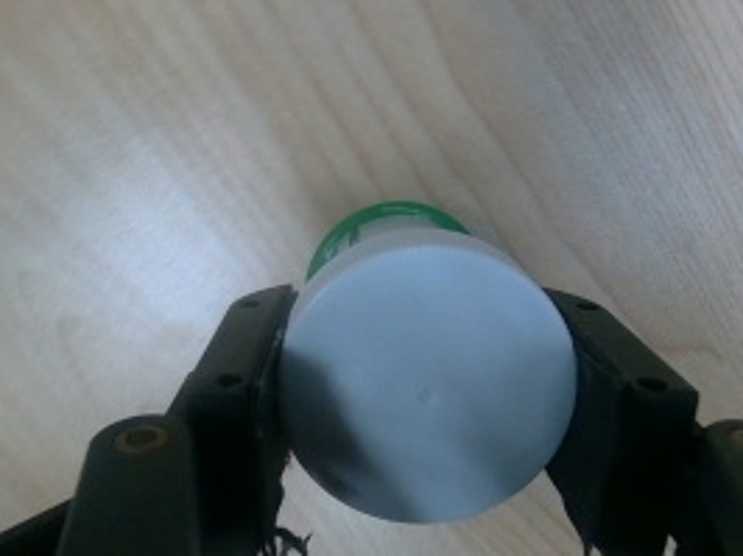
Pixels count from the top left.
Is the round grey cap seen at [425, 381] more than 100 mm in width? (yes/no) No.
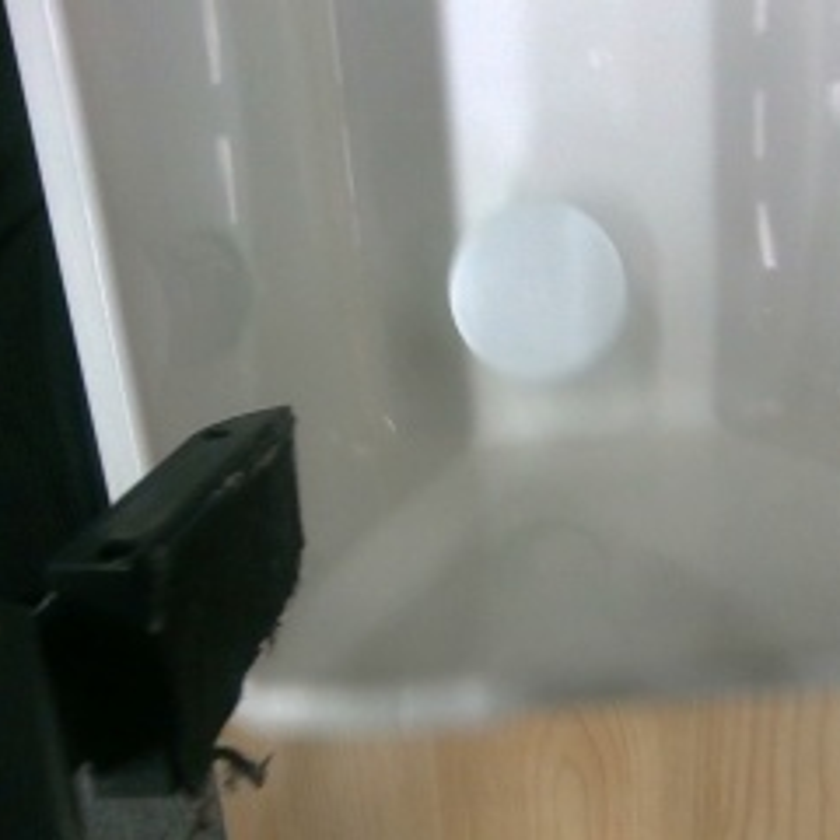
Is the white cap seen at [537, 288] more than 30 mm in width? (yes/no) Yes.
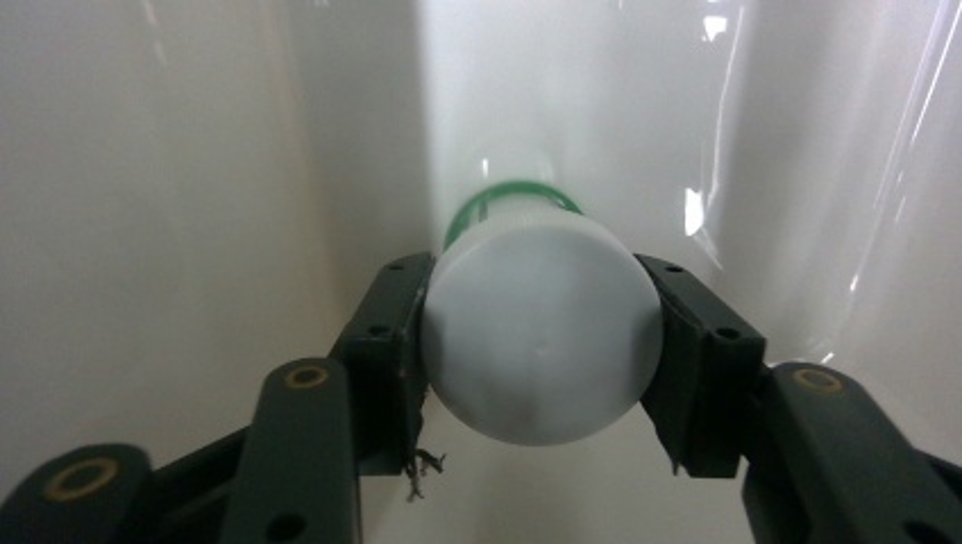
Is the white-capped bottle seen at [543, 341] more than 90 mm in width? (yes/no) No.
